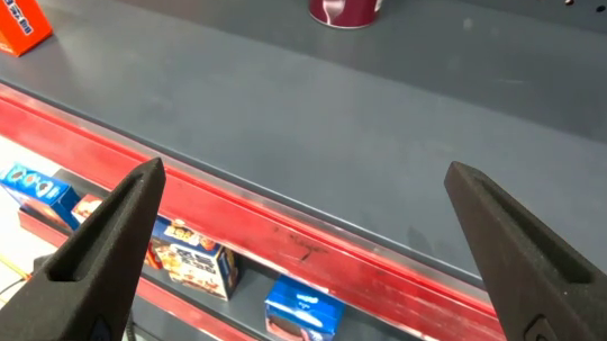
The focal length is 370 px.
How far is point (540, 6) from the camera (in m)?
0.36
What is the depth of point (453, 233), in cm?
24.4
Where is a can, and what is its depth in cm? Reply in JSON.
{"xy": [344, 1], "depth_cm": 34.7}
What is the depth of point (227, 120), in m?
0.29
